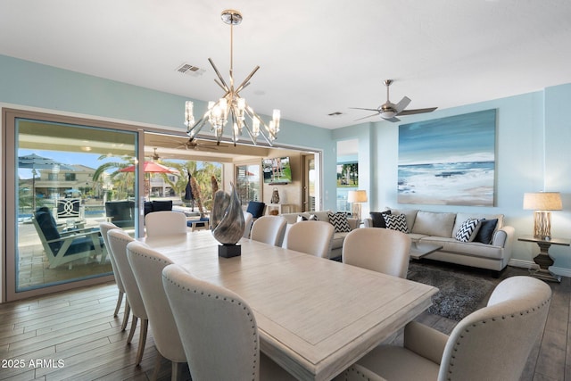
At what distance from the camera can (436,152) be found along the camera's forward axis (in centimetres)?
497

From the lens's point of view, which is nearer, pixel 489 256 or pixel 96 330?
pixel 96 330

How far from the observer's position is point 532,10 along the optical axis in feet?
7.14

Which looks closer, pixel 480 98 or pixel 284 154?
pixel 480 98

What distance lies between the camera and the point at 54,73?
3.19 meters

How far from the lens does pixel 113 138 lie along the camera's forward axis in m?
3.75

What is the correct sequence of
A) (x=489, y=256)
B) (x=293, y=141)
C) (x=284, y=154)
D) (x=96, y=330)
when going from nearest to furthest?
(x=96, y=330) < (x=489, y=256) < (x=293, y=141) < (x=284, y=154)

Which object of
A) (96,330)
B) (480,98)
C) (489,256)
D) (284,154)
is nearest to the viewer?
(96,330)

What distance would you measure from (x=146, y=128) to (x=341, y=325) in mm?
3926

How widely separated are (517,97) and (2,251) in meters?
7.12

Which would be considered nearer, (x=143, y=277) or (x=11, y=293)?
(x=143, y=277)

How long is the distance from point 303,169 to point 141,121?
4658mm

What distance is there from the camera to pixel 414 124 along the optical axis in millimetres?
5297

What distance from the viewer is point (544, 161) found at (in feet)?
12.9

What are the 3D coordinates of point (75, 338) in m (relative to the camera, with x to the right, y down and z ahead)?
(-1.72, 1.21, 2.23)

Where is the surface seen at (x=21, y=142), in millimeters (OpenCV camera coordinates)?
(-3032, -554, 3135)

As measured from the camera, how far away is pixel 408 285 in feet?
4.66

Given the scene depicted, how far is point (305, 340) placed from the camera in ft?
3.05

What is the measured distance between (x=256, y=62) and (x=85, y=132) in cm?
242

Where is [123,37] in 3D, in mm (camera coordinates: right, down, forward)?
(-1515, -1428, 2551)

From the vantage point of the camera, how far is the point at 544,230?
12.4ft

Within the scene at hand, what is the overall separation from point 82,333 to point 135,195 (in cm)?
201

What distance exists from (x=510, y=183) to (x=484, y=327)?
4.80m
